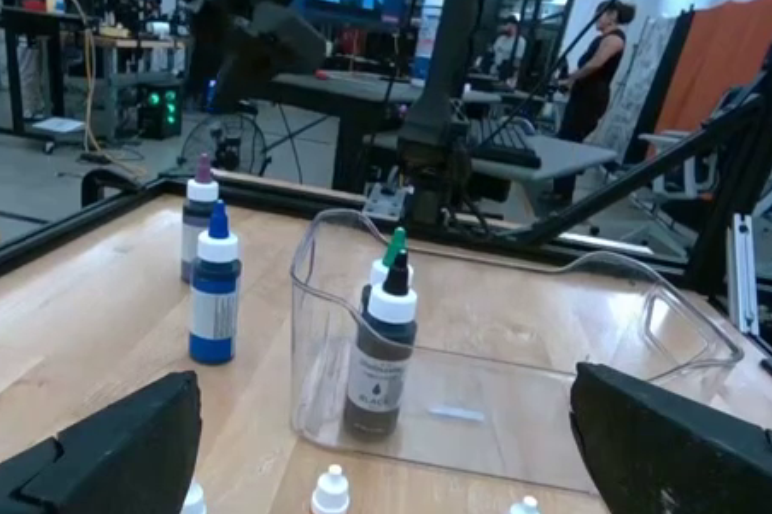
To crop the dark food coloring bottle at (x=378, y=357) out of the photo while keeping the blue-capped bottle at (x=217, y=268), which edge should you trim from: top or bottom?
Answer:
bottom
To push the dark food coloring bottle at (x=378, y=357) away from the blue-capped bottle at (x=217, y=268), which side of the dark food coloring bottle at (x=378, y=357) does my hand go on, right or left, from the camera's view?
Answer:
left
Trimming the image upward from its lower edge, which of the dark food coloring bottle at (x=378, y=357) or the blue-capped bottle at (x=217, y=268) is the first to be trimmed off?
Answer:
the dark food coloring bottle
If someone who confuses left with right were asked to point at the object on the right here, which would they point at, the blue-capped bottle at (x=217, y=268) or the dark food coloring bottle at (x=378, y=357)?
Answer:
the blue-capped bottle
